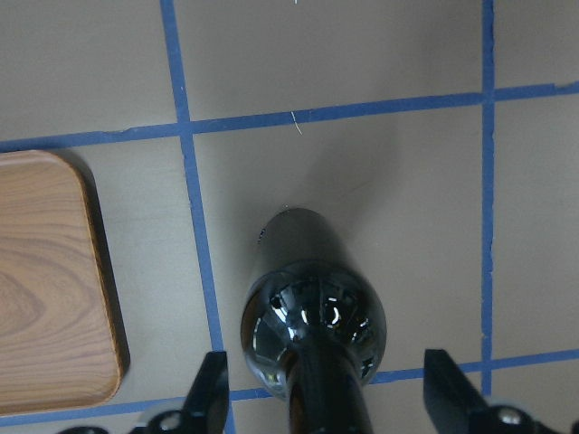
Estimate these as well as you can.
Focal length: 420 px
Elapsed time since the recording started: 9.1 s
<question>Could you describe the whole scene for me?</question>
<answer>Large greyish tiles fill the view, separated by straight lines. A shiny dark object with a narrow neck and rounded shoulders points up towards the camera, between two black gripper fingers at the bottom edge. On the left, a wood-grained piece with rounded corners is partly in view.</answer>
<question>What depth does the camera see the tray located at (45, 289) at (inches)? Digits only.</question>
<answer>13.7</answer>
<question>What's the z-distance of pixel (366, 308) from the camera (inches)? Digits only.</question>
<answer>7.7</answer>
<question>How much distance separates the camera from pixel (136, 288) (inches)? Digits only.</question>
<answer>13.9</answer>
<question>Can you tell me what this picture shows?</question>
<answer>It is a view from above of a dark, glossy bottle-like object on a tiled surface, with part of a wooden tray or board at the left and black gripper fingers at the bottom.</answer>
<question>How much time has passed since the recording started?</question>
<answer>9.1 seconds</answer>
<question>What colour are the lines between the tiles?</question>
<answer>The lines between the tiles are blue.</answer>
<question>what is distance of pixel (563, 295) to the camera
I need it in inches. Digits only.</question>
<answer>14.6</answer>
